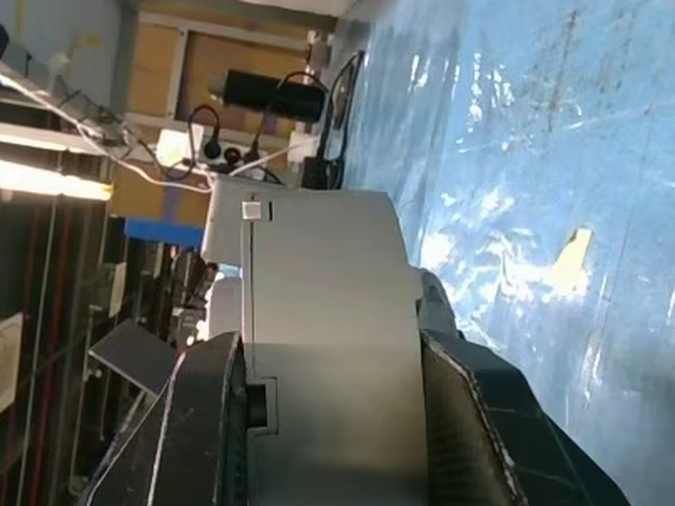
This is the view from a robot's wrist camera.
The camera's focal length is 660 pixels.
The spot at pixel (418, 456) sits 8.7 centimeters from the camera.
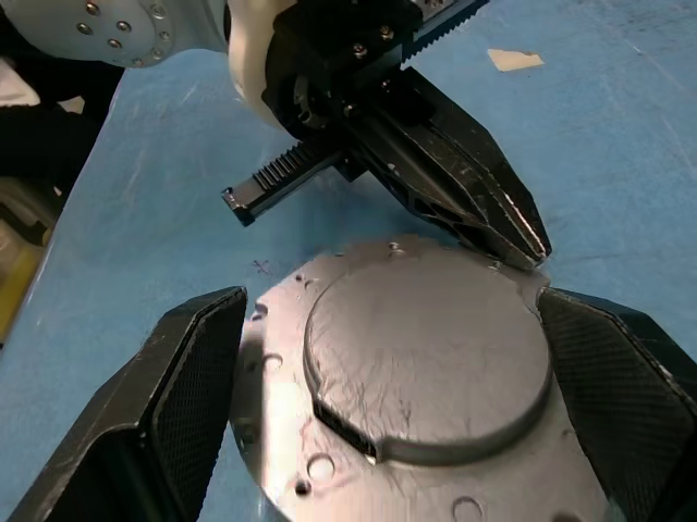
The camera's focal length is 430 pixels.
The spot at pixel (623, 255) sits 15.5 centimeters from the camera.
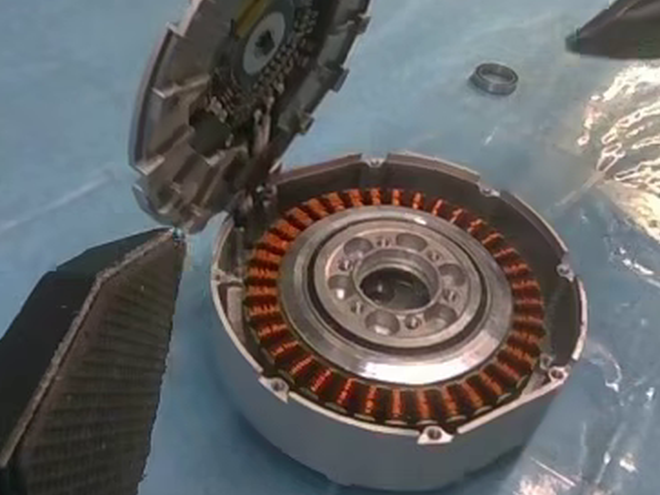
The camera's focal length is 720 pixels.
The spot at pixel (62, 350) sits 7.1 centimeters from the camera.
